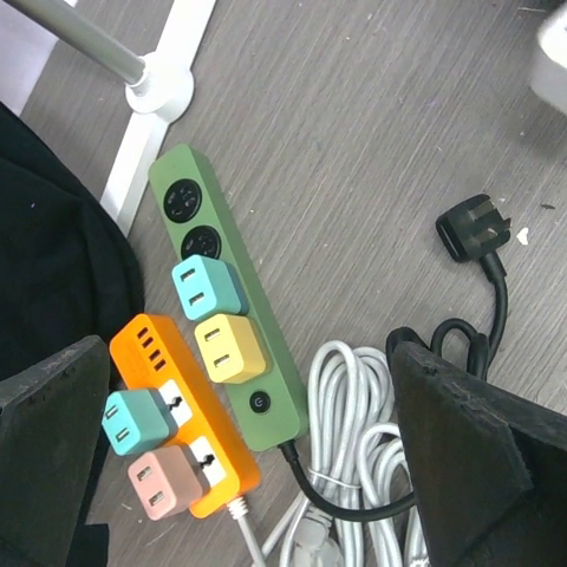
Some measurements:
[request] If a push sent the green power strip sliding toward the pink plug at (162, 471), which direction would it head from the camera's viewpoint, left or right?
[reply] Left
[request] With a horizontal ruler's zero at the left edge of the photo, which has the larger reading, the green power strip or the pink plug at (162, 471)?
[reply] The green power strip
[request] With y measured downward from the top of the image, whose center has the lower y number, the green power strip or the teal plug at (207, 284)?
[reply] The teal plug
